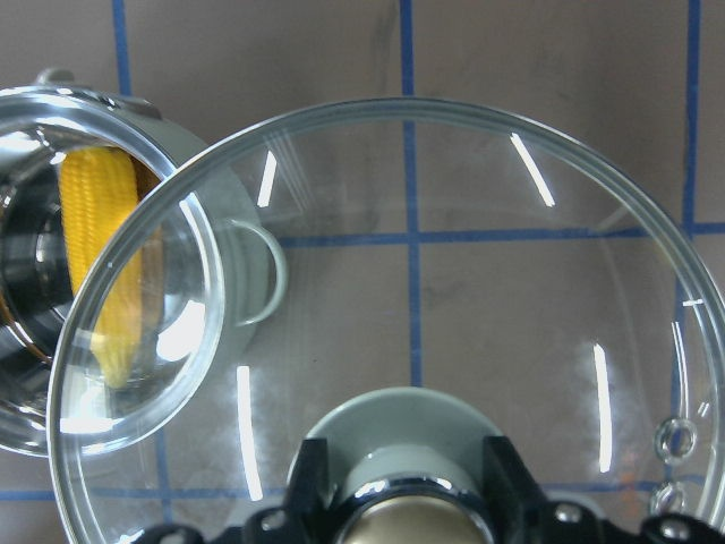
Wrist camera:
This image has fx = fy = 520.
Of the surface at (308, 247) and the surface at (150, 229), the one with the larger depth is the surface at (308, 247).
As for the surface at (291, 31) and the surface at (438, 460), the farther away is the surface at (291, 31).
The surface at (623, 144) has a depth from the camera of 443 mm.
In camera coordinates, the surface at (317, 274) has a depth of 458 mm.
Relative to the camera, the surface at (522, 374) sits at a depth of 473 mm.
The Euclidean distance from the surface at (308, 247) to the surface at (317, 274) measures 27 mm.
